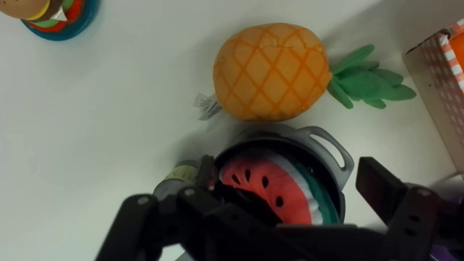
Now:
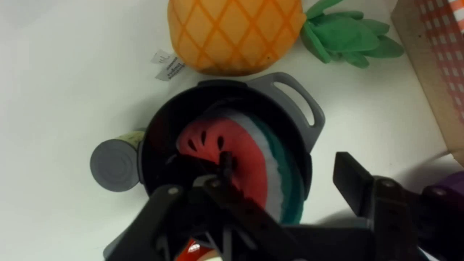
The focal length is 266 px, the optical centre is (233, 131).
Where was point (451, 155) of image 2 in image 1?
[459, 176]
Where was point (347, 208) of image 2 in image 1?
[369, 225]
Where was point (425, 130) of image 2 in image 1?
[437, 155]
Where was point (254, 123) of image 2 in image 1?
[294, 167]
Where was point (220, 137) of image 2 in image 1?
[264, 177]
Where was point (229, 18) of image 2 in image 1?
[270, 83]
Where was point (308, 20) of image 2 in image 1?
[333, 75]
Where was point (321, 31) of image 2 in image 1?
[345, 83]
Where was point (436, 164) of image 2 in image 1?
[448, 183]
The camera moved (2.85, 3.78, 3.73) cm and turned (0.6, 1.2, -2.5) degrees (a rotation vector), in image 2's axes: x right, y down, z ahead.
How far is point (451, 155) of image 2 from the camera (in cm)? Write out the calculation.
In image 1: (459, 176)
Lens distortion: small
Corrected for the turn = (459, 176) rotated by (-0.6, -1.2, 2.5) degrees = (448, 188)
Disparity in y = 188 − 155 = 33 px
Pixels from centre = 188 − 131 = 57 px
Depth = (focal length × move down − pixels from centre × move ahead) ÷ disparity = (266 × 3.78 − 57 × 3.73) ÷ 33 = (1005.48 − 212.61) ÷ 33 = 792.87 ÷ 33 = 24.0 cm
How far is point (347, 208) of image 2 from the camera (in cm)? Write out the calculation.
In image 1: (369, 225)
Lens distortion: small
Corrected for the turn = (369, 225) rotated by (-0.6, -1.2, 2.5) degrees = (358, 233)
Disparity in y = 233 − 208 = 25 px
Pixels from centre = 233 − 131 = 102 px
Depth = (focal length × move down − pixels from centre × move ahead) ÷ disparity = (266 × 3.78 − 102 × 3.73) ÷ 25 = (1005.48 − 380.46) ÷ 25 = 625.02 ÷ 25 = 25.0 cm
